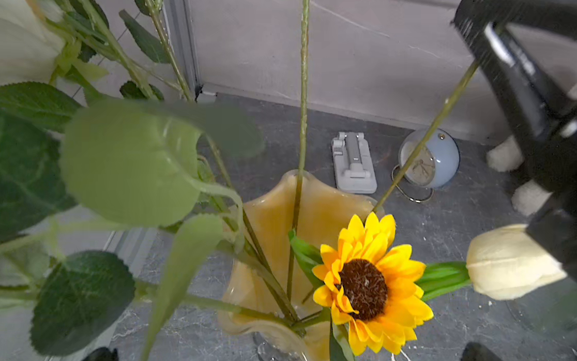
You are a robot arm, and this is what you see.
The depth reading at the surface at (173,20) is 0.585 meters.
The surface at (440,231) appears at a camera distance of 0.545 meters.
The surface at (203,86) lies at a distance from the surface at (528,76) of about 0.637 meters.
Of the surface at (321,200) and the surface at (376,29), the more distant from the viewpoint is the surface at (376,29).
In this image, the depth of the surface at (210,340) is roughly 0.434 meters.
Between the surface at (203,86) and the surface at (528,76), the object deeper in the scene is the surface at (203,86).
